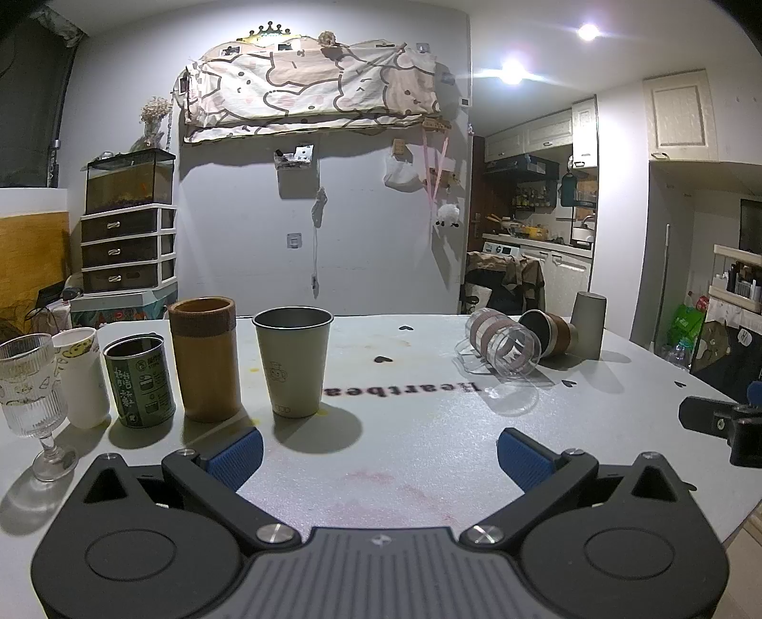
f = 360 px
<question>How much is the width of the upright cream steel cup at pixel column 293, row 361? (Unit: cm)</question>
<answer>6.4 cm</answer>
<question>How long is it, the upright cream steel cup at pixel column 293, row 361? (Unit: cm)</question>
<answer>Roughly 11.5 cm.</answer>
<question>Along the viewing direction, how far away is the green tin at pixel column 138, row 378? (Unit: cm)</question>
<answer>Estimated at 28.3 cm.</answer>
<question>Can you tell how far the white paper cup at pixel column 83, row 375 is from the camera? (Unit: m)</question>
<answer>Its depth is about 0.256 m.</answer>
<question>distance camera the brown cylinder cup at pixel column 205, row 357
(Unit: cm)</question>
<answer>That's 30.5 cm.</answer>
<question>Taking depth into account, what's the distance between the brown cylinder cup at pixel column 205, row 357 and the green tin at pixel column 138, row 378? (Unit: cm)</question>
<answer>They're about 7.4 cm apart.</answer>
